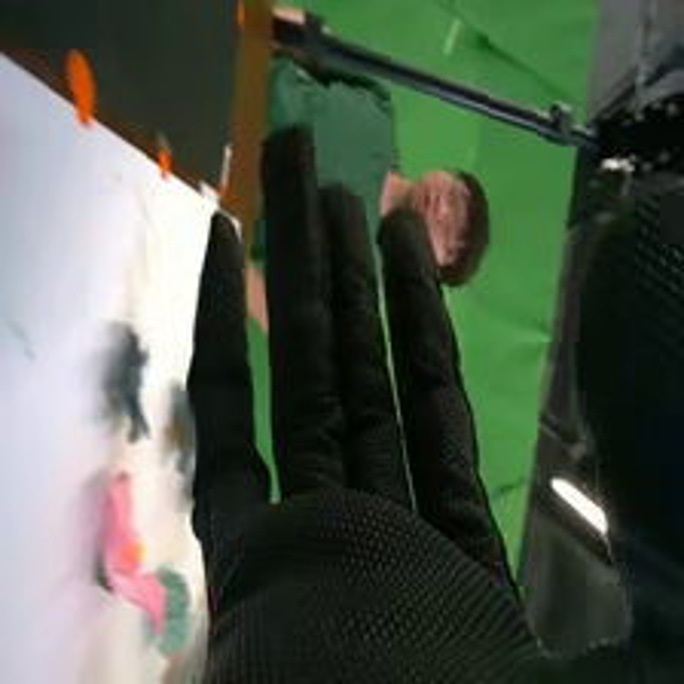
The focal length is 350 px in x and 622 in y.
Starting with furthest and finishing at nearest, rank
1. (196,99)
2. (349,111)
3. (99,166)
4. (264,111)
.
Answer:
(349,111) > (264,111) > (196,99) > (99,166)

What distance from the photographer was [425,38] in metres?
1.330

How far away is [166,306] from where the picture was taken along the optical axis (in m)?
0.293

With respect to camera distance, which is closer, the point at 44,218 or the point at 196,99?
the point at 44,218

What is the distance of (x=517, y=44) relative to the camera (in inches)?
52.28

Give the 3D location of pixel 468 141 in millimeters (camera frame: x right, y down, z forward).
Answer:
(491, -442, 1368)

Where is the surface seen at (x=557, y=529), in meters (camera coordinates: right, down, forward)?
(1.251, 0.632, 2.020)

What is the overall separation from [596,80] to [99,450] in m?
3.046

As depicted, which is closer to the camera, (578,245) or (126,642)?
(126,642)

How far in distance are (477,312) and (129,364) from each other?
135.0 centimetres

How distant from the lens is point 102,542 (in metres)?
0.239

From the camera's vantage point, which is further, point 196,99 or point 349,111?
point 349,111

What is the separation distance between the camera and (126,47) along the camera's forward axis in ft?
0.695

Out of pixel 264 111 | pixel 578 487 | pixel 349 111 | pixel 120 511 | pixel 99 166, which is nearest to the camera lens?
pixel 99 166

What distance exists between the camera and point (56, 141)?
6.71 inches

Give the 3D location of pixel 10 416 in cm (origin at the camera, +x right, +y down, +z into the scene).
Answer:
(-15.9, 2.1, 16.2)

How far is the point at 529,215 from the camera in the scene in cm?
138.6

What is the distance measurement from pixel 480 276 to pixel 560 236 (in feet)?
1.085

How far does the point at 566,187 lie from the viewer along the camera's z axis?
1.379 m

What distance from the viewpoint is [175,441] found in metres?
0.336

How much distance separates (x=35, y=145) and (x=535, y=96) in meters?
1.555

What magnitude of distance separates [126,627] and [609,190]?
2697 millimetres

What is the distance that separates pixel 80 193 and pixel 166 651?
25.1 centimetres
